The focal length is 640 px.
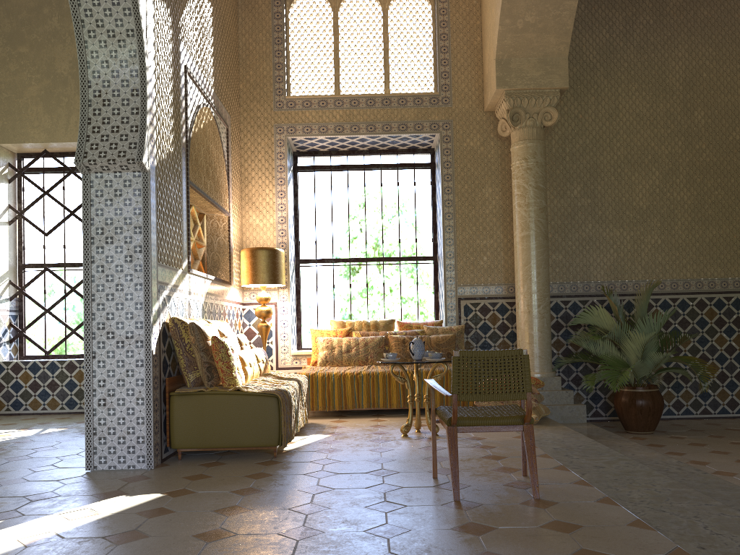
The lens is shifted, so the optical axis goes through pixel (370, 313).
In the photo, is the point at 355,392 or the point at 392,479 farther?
the point at 355,392

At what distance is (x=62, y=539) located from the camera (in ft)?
14.4

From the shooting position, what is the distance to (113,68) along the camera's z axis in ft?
21.9

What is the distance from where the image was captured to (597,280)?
11.7m

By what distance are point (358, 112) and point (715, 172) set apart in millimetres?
6630

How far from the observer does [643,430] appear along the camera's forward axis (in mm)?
10116

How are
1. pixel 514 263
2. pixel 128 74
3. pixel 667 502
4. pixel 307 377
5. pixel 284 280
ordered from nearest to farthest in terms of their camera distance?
pixel 667 502 → pixel 128 74 → pixel 307 377 → pixel 284 280 → pixel 514 263

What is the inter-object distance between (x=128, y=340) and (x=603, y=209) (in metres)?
8.74

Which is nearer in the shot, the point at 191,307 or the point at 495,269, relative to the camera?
the point at 191,307

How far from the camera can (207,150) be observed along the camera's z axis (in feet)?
30.4

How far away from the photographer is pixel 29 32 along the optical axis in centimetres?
1180

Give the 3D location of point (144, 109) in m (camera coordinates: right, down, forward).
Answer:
(-2.34, -2.12, 6.66)

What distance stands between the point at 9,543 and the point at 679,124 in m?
12.1

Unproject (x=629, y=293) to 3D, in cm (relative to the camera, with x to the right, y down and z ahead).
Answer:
(473, -37, 1166)

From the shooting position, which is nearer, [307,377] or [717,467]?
[717,467]

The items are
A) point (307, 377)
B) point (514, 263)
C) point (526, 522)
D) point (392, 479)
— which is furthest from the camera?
point (514, 263)

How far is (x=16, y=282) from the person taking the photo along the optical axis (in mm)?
12295

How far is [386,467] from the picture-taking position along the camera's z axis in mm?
6459

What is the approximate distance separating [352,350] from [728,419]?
6892mm

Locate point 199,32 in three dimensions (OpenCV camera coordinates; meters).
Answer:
(-2.40, -3.95, 9.00)

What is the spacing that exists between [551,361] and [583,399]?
1.32 meters

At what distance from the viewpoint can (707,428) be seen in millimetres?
10614

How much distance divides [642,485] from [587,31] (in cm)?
932
